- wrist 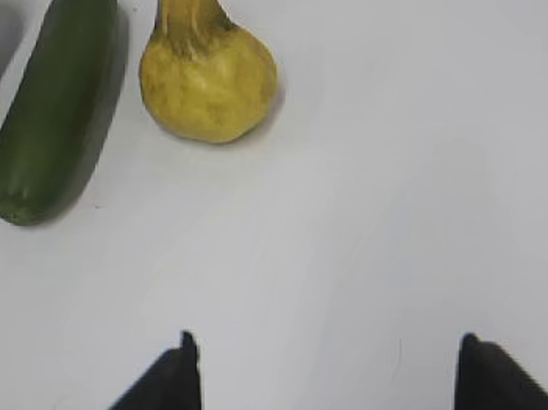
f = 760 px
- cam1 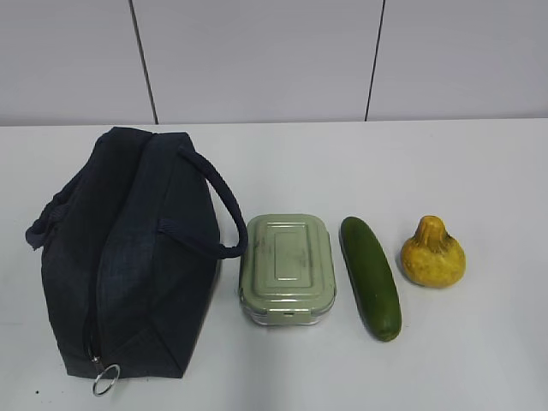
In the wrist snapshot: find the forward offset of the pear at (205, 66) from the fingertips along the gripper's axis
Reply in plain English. 289 mm or so.
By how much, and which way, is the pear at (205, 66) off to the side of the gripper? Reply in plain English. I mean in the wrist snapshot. For the pear at (205, 66): 57 mm left.
